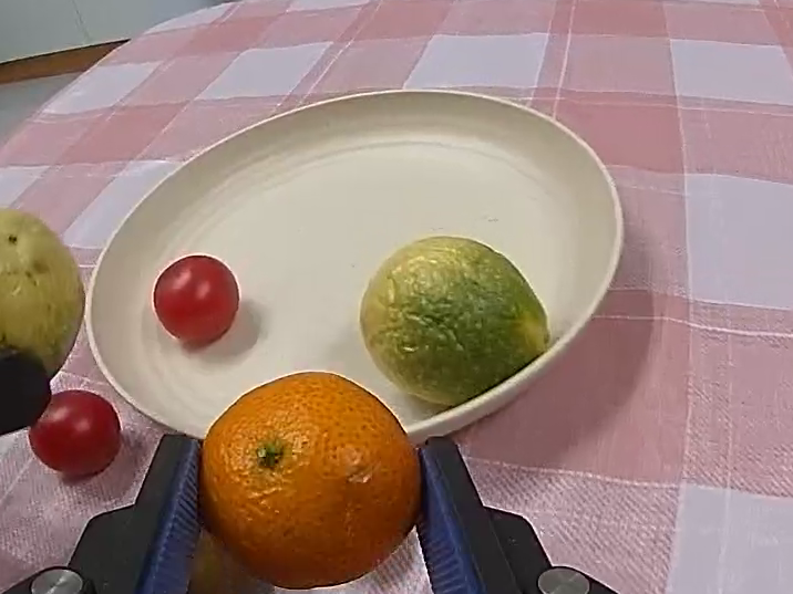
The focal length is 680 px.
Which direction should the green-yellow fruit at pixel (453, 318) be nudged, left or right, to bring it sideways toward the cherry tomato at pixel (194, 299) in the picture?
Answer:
left
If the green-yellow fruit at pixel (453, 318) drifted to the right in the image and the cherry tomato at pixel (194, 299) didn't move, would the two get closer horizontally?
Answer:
no
